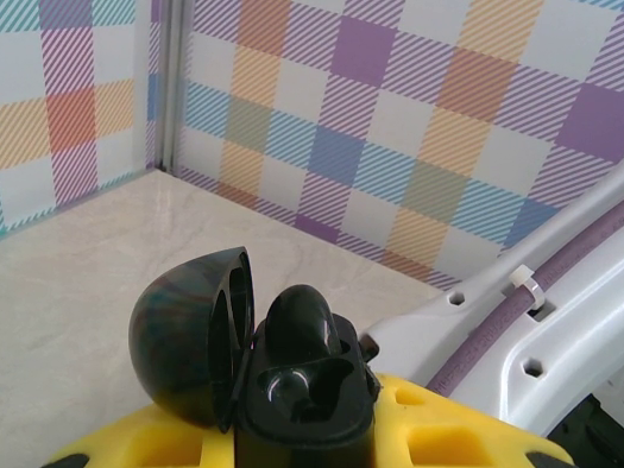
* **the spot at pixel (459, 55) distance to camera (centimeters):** 67
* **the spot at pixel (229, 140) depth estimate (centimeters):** 88
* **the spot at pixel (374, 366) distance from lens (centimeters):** 16
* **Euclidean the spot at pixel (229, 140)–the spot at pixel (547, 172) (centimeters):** 54
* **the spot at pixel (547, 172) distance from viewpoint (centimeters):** 68
